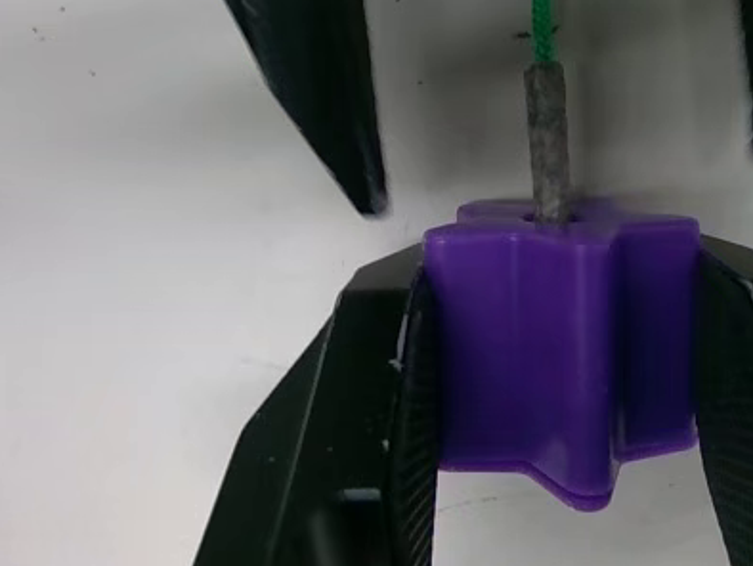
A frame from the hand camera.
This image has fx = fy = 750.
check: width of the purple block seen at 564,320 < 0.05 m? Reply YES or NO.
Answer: YES
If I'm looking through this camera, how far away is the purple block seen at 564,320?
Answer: Approx. 3.1 in
